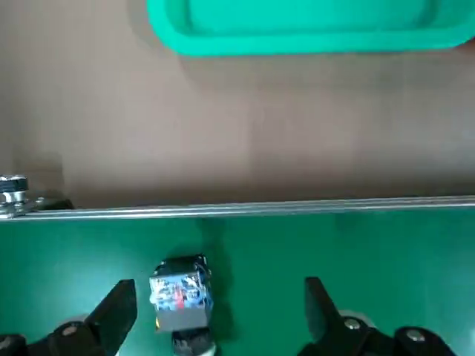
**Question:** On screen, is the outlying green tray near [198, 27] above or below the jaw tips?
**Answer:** above

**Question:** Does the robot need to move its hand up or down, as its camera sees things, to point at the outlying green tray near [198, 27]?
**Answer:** up

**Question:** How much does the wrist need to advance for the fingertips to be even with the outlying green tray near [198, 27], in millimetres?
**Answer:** 114

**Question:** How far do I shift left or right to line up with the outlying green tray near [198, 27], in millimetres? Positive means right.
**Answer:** -27

